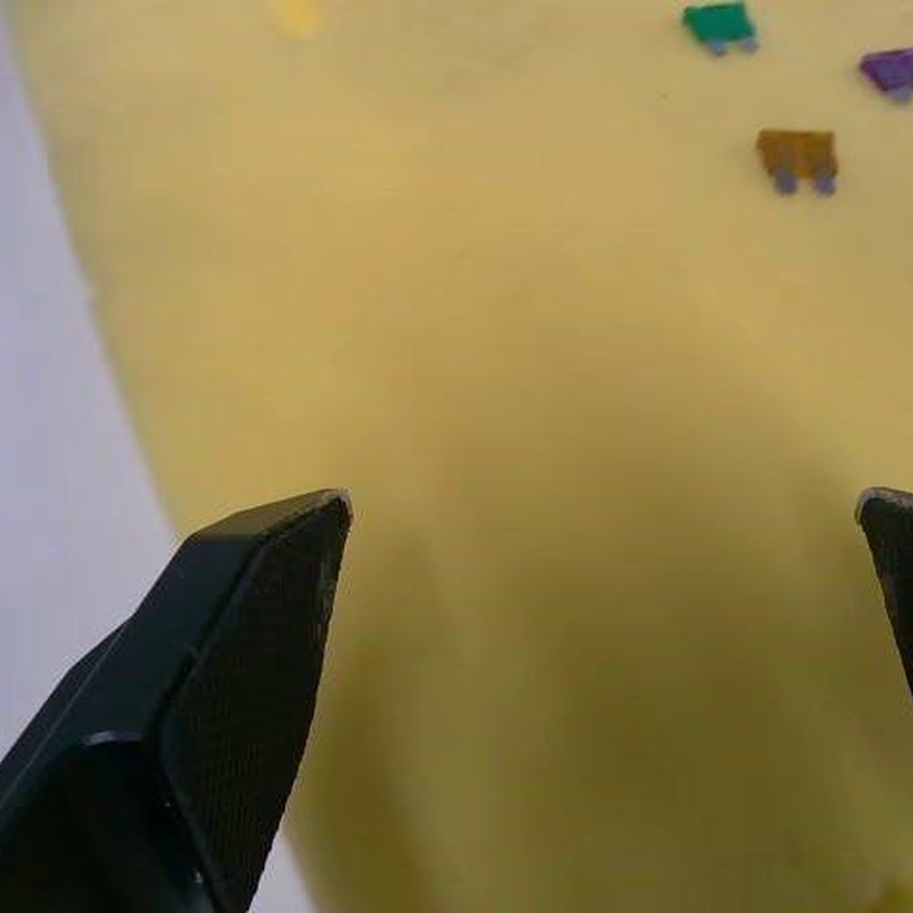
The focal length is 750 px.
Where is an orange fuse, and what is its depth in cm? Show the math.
Location: (799, 155)
Opposite edges: (763, 162), (835, 162)
Apparent size = 835 - 763 = 72 px
Physical size ≈ 1.9 cm
Depth = focal length · physical size / apparent size = 750 · 1.9 / 72 = 19.8 cm
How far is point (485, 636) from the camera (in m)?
0.109
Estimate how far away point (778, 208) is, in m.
0.178
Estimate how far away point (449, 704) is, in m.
0.104
